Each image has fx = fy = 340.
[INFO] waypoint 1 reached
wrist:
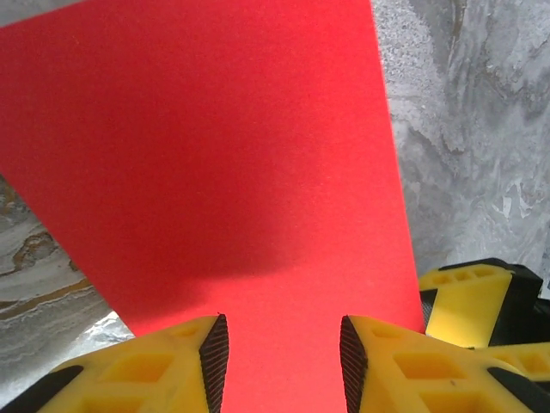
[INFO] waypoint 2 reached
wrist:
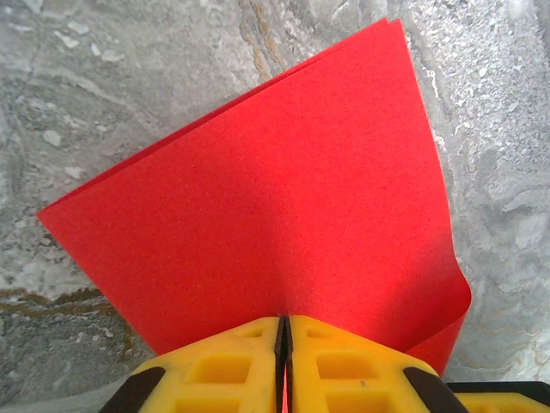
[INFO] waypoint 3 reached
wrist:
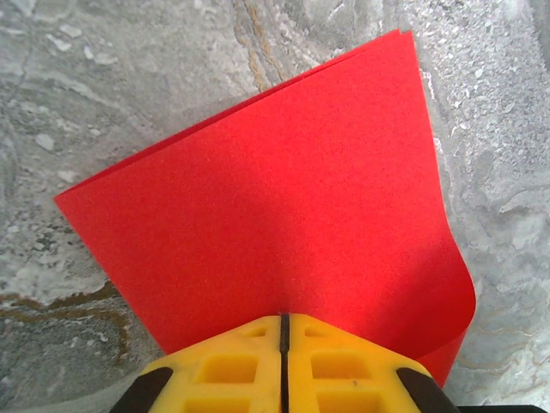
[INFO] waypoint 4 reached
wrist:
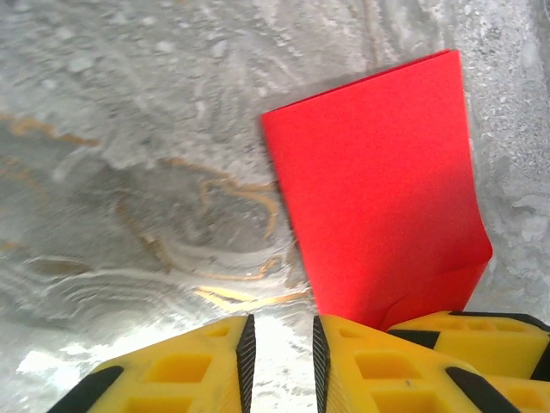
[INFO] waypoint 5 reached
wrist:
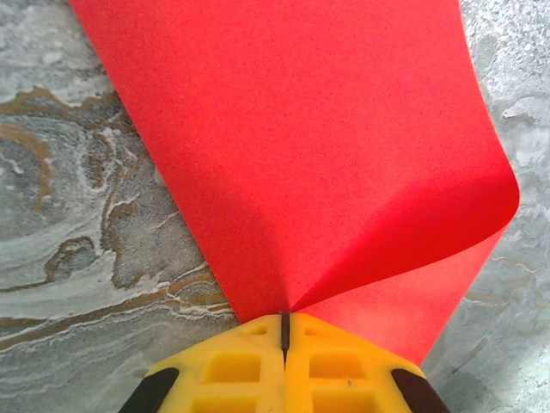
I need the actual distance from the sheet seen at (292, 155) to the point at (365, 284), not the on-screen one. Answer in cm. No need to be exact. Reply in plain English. Between the sheet seen at (292, 155) and the point at (365, 284), the distance is 5 centimeters.
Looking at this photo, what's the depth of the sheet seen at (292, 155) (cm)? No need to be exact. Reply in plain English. The sheet seen at (292, 155) sits 8 centimeters from the camera.
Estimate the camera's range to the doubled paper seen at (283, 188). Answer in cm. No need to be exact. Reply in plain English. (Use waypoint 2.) Judging by eye, the doubled paper seen at (283, 188) is 8 centimeters from the camera.
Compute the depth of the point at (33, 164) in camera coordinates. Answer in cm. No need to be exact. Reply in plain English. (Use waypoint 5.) Relative to the camera, the point at (33, 164) sits at a depth of 6 centimeters.
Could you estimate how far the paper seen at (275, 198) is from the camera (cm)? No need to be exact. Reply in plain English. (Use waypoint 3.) The camera sees the paper seen at (275, 198) at a depth of 8 centimeters.
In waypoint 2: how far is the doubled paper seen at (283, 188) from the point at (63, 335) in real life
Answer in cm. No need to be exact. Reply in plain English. Between the point at (63, 335) and the doubled paper seen at (283, 188), the distance is 6 centimeters.
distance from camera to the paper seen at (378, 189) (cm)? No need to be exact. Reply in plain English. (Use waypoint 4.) The camera sees the paper seen at (378, 189) at a depth of 14 centimeters.
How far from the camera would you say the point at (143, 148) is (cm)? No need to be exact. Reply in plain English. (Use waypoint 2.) The camera sees the point at (143, 148) at a depth of 7 centimeters.
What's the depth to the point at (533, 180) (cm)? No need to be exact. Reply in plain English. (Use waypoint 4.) Relative to the camera, the point at (533, 180) sits at a depth of 18 centimeters.
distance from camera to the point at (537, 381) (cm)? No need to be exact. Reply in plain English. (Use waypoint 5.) Seen from the camera, the point at (537, 381) lies at a depth of 19 centimeters.
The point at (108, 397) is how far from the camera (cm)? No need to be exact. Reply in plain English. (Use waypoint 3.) Measured from the camera, the point at (108, 397) is 8 centimeters away.
